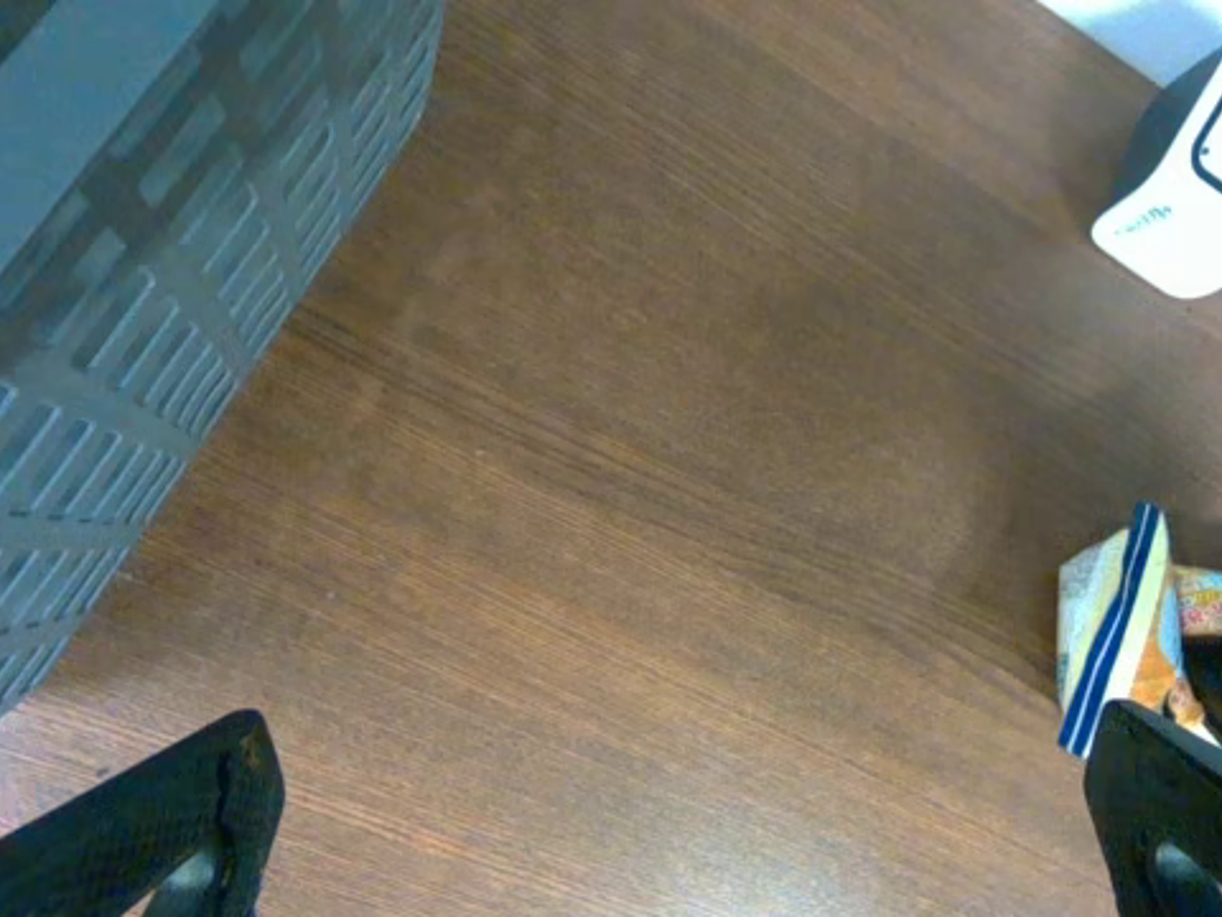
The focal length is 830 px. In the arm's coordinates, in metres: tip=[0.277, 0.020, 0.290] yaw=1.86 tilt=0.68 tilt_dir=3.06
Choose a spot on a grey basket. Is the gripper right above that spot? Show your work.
Grey basket: pixel (118, 212)
Where the gripper would land: (503, 641)
Error right in the picture: about -0.094 m
Error up in the picture: about 0.093 m
Picture right, in the arm's axes = (cos(yaw), sin(yaw)) = (cos(1.86), sin(1.86)) = (-0.285, 0.958)
Picture up, in the arm's axes = (-sin(yaw), cos(yaw)) = (-0.958, -0.285)
Move = error right * picture right + error up * picture up = -0.094 * (-0.285, 0.958) + 0.093 * (-0.958, -0.285) = (-0.062, -0.117) m
Goal = tip + move = (0.277, 0.020) + (-0.062, -0.117) = (0.215, -0.097) m
Length of the move = sqrt((-0.062)^2 + (-0.117)^2) = 0.132 m
Lined up (within 0.02 m)? 0.132 >= 0.02, so no
